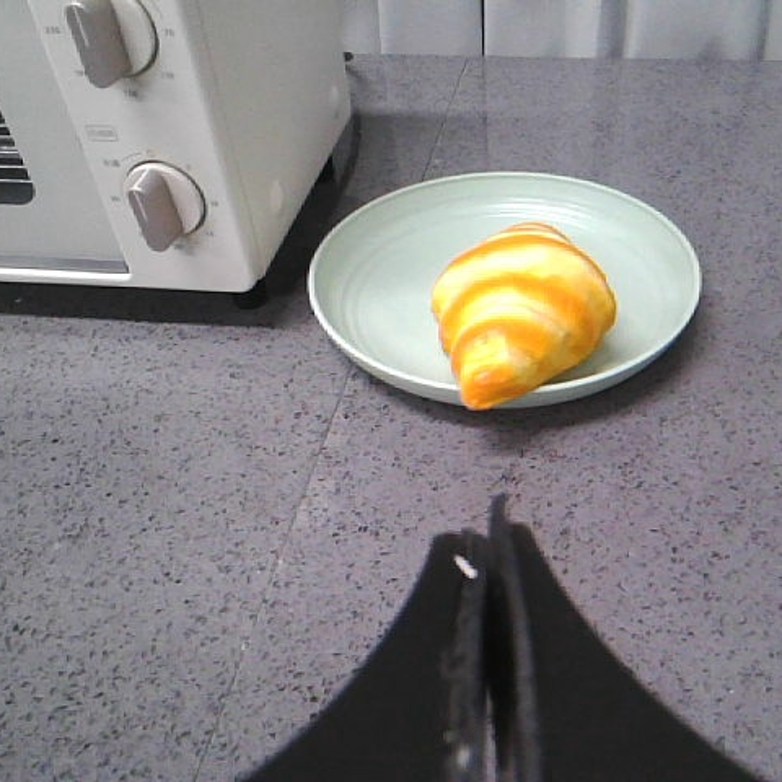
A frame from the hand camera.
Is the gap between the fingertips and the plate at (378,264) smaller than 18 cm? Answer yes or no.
No
